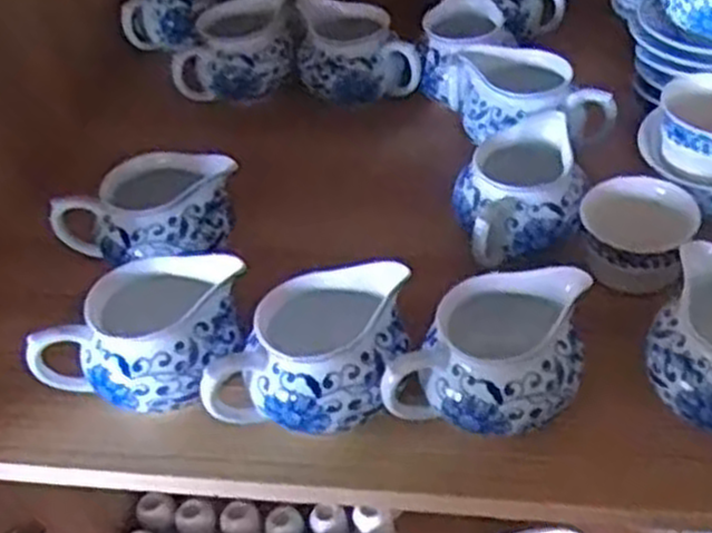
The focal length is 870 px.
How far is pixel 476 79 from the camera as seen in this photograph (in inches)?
22.54

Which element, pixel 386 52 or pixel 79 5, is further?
pixel 79 5

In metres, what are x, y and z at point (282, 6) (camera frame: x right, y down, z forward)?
(-0.055, -0.196, 0.654)

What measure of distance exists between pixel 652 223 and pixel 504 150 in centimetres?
9.5

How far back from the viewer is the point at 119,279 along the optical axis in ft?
1.49

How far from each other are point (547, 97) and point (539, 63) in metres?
0.03

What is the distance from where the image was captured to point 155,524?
0.78 meters

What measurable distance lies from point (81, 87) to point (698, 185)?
495mm

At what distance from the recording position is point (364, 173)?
2.063ft

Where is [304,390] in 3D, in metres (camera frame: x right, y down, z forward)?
(-0.023, 0.058, 0.409)

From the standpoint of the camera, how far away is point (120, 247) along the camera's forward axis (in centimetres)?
50.8

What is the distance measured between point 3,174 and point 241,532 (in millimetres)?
356

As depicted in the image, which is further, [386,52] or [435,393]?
[386,52]

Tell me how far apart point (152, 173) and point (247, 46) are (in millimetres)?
172

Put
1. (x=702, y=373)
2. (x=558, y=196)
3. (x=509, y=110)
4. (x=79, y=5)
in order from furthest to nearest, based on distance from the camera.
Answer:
(x=79, y=5)
(x=509, y=110)
(x=558, y=196)
(x=702, y=373)

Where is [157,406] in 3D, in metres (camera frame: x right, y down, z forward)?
(-0.096, 0.069, 0.437)

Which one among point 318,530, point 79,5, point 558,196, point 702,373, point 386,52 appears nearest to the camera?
point 702,373

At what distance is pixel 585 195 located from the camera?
486 millimetres

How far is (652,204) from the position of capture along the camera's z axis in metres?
0.47

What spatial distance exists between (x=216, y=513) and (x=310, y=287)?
1.355ft

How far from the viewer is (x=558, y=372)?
396mm

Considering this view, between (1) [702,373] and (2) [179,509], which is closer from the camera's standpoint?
(1) [702,373]

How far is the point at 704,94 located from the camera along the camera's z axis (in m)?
0.48
